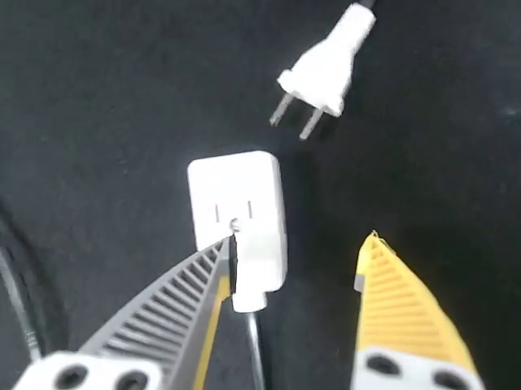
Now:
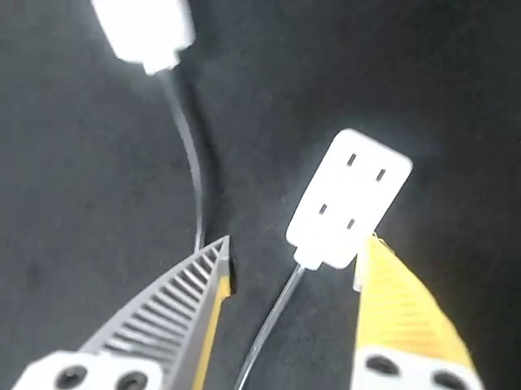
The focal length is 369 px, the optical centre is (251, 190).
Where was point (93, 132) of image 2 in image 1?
out of view
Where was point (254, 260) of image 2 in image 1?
hidden
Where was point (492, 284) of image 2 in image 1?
[326, 277]
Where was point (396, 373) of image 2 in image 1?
on the gripper
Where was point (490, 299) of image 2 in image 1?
[332, 293]
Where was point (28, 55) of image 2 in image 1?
out of view
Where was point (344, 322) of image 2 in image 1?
[210, 374]
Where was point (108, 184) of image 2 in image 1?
out of view
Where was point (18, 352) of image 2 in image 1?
out of view
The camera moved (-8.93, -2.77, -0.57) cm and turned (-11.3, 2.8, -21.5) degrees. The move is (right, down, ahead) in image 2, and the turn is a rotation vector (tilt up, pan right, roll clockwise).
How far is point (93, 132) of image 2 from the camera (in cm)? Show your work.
Match in image 1: out of view, so can't triangulate
Depth by eye ≈ 17.9 cm
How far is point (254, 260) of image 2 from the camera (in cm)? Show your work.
Match in image 1: hidden, so can't triangulate
Depth by eye ≈ 17.5 cm
